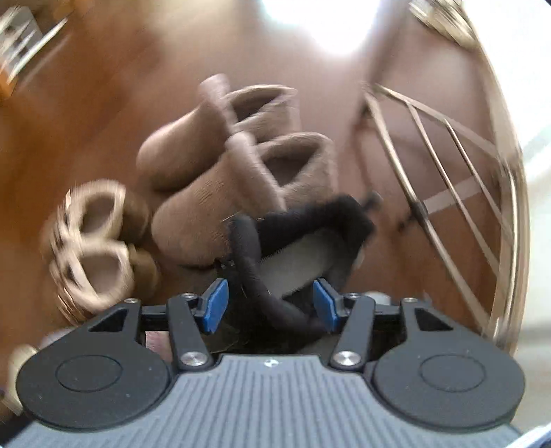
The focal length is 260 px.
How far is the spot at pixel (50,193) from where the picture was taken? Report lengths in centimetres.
41.1 centimetres

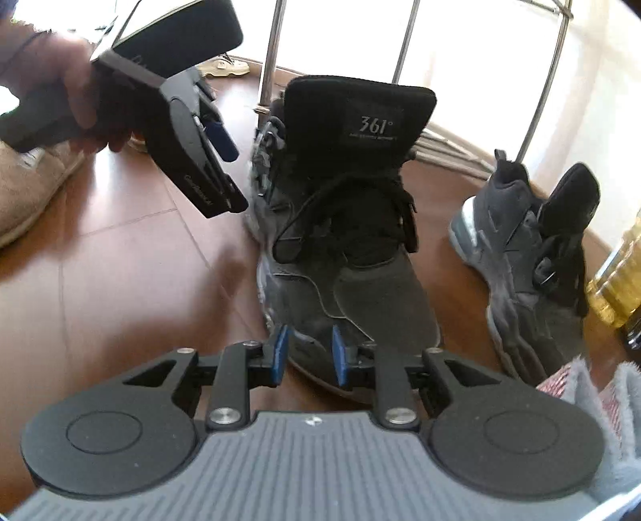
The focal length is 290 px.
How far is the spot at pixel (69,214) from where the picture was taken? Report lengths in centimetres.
25.1 centimetres

